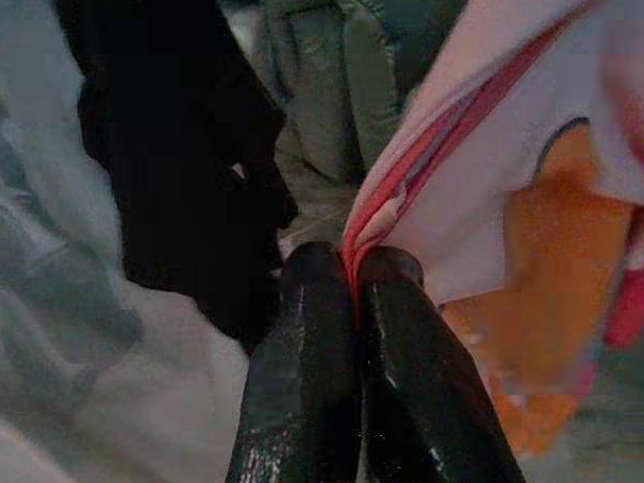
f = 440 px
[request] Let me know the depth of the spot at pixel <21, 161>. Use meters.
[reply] 0.35
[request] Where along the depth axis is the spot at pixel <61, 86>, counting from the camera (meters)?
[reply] 0.39
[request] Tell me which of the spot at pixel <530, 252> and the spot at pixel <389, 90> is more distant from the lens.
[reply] spot at pixel <389, 90>
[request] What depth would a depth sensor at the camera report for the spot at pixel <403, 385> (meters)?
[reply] 0.06
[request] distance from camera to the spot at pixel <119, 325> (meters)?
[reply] 0.41
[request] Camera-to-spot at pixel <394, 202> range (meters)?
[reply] 0.08
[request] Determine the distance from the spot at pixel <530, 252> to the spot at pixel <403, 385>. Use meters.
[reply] 0.10
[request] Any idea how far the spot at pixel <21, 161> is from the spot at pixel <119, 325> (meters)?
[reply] 0.17
